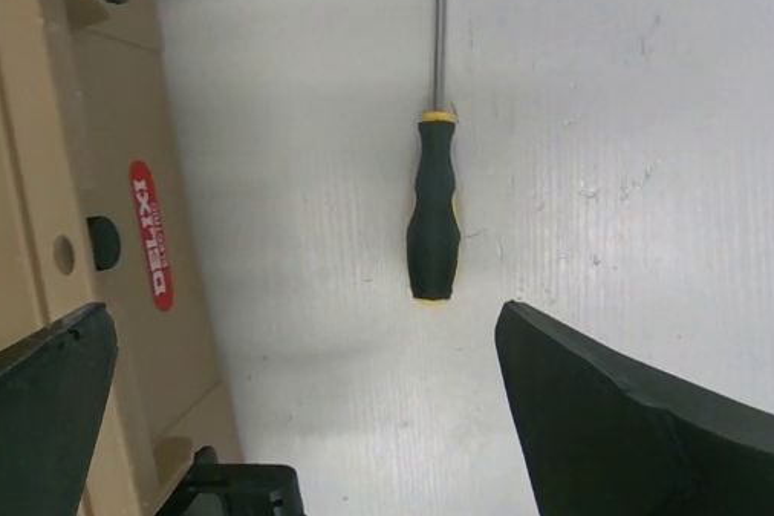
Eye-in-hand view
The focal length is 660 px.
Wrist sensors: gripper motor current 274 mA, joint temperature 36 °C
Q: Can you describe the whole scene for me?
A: A wrist or gripper camera looks down at a pale, lightly scratched surface between two dark gripper jaws. A hand tool with a dark and yellow handle and a metal shaft lies there, its shaft running out of the top of the view. Along the left side is a tan plastic container with a red label, and a black plastic part sits near the bottom.
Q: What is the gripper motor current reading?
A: 274 mA
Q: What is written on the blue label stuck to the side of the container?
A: The label is red, not blue, and it reads DELIXI in large letters.
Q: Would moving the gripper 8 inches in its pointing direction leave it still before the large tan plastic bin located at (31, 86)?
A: no
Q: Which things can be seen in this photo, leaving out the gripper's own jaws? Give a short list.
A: Screwdriver, tan plastic box, black plastic part
